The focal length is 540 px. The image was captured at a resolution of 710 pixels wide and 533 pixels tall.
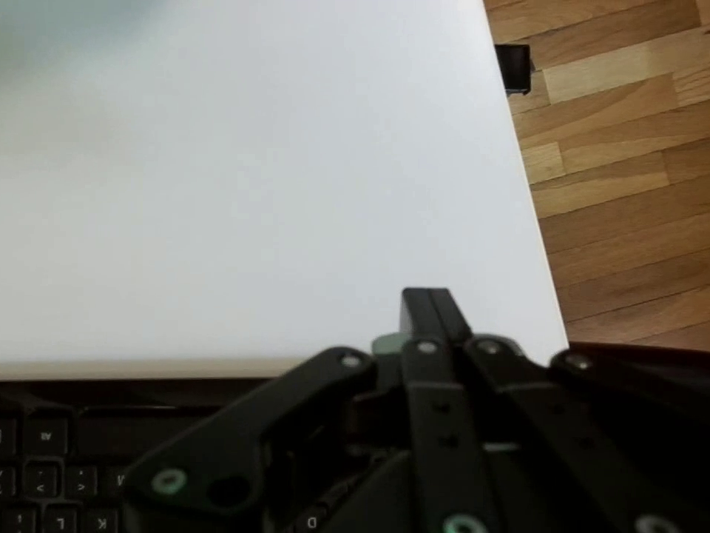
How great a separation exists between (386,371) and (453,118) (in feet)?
0.55

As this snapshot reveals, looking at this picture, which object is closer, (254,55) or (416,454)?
(416,454)

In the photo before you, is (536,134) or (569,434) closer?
(569,434)

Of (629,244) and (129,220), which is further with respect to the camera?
(629,244)

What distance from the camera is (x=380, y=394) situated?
0.12 metres

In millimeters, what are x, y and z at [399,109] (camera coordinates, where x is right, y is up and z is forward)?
(21, 75, 261)

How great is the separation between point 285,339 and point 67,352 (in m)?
0.11

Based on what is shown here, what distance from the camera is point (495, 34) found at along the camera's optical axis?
0.96m

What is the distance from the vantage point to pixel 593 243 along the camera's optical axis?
99.2 cm

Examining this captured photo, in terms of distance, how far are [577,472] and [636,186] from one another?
1034mm

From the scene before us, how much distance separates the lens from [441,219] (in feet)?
0.86

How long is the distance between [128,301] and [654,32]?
1.04 meters

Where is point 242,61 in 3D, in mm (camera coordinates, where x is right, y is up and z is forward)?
(-54, 98, 258)

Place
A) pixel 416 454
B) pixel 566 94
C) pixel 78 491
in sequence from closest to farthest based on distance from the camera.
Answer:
pixel 416 454 < pixel 78 491 < pixel 566 94

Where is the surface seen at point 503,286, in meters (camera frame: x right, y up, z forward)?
(0.070, -0.010, 0.263)

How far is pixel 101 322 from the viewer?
257 millimetres

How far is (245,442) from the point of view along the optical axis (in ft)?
0.31

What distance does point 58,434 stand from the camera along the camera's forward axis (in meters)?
0.24

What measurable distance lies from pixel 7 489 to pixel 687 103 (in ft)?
3.67

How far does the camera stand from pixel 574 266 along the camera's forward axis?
992 mm

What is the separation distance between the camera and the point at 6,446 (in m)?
0.24

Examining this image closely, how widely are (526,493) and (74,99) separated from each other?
261mm

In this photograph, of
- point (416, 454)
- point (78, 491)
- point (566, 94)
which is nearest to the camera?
point (416, 454)
